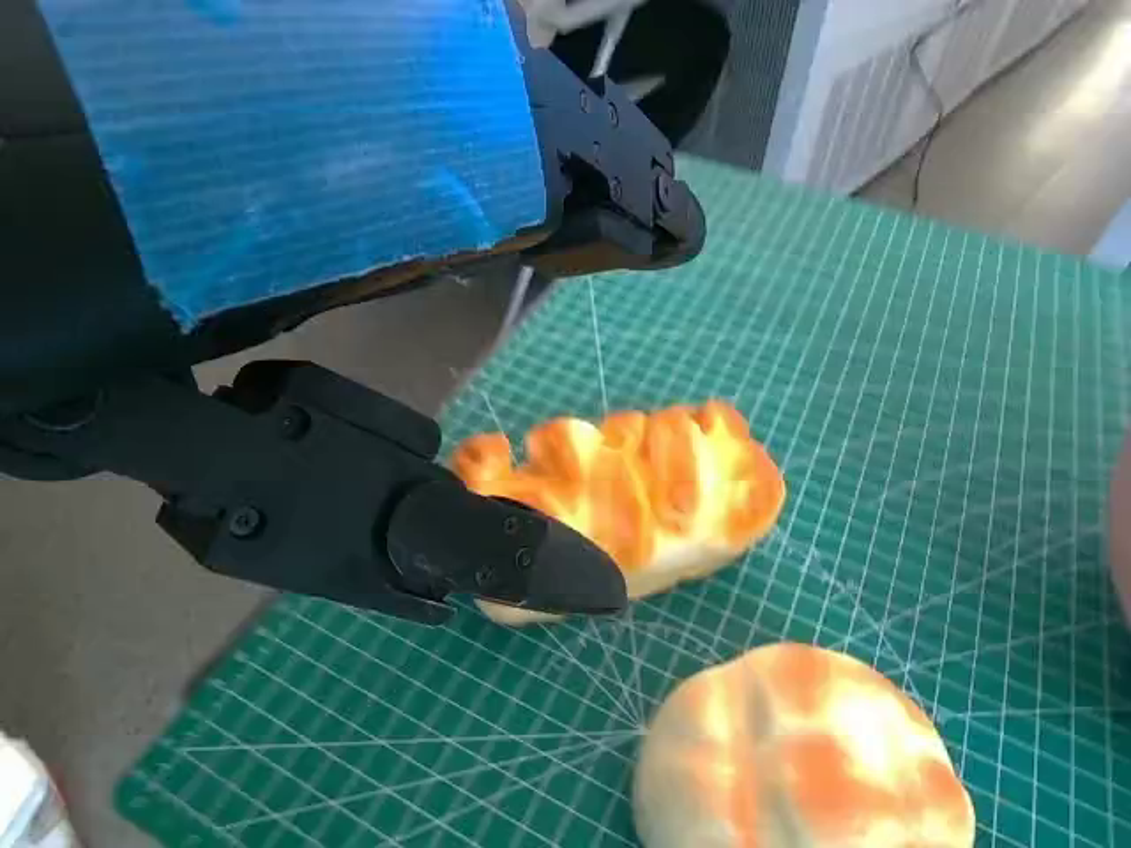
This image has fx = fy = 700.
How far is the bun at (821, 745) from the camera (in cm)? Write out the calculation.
True span ~ 7.6 cm
Endpoints: (640, 745), (944, 745)
Apparent span = 944 - 640 = 304 px
Depth = focal length * true span / apparent span = 700 * 7.6 / 304 = 17.5 cm
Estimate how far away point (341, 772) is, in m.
0.196
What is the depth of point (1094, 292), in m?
0.369
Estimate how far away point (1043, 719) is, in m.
0.215
